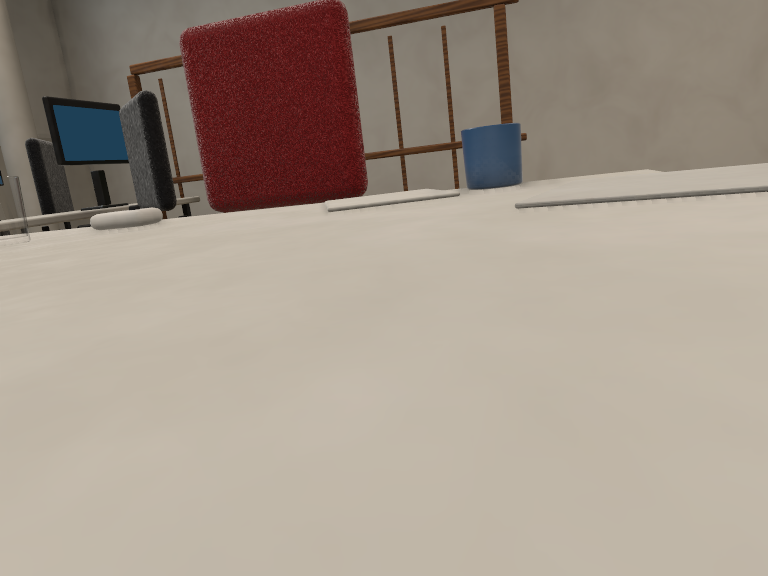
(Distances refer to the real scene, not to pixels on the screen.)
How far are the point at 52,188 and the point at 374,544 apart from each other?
3876 millimetres

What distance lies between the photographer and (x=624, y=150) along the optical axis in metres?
4.49

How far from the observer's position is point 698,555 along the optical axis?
0.06 metres

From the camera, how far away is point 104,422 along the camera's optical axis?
4.84 inches

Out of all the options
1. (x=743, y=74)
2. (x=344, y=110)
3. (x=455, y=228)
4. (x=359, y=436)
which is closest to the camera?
(x=359, y=436)

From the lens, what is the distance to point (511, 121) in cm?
299.7

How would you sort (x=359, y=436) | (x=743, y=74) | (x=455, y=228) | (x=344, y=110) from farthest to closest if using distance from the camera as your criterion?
(x=743, y=74) → (x=344, y=110) → (x=455, y=228) → (x=359, y=436)

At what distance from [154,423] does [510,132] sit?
77.6 centimetres

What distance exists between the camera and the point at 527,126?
4641mm

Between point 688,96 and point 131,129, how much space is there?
401.5cm

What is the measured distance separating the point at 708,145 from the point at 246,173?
13.665ft

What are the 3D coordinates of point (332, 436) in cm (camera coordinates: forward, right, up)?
(10.4, -1.0, -2.8)

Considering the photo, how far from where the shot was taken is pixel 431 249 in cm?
31.5

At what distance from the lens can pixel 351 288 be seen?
23.4 cm

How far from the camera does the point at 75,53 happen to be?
5.57 meters

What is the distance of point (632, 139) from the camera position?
4461mm

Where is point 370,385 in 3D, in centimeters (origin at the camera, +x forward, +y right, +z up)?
(12.6, -0.3, -2.2)

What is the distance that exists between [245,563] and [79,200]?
21.299ft

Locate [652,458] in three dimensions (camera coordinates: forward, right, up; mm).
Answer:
(84, 41, -26)

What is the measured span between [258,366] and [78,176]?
6466 mm

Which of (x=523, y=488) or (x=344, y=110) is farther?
(x=344, y=110)

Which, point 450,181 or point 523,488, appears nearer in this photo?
point 523,488
